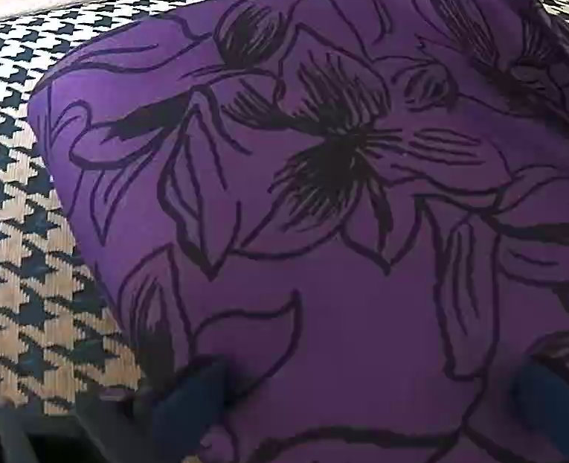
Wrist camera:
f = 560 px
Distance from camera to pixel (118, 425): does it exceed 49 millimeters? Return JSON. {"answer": true}
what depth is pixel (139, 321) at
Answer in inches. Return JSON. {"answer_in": 6.7}
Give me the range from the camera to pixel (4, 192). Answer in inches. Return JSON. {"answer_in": 9.4}
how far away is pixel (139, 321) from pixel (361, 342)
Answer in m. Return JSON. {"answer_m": 0.070}
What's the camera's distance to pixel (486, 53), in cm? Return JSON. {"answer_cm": 24.0}
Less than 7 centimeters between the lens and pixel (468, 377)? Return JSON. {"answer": false}
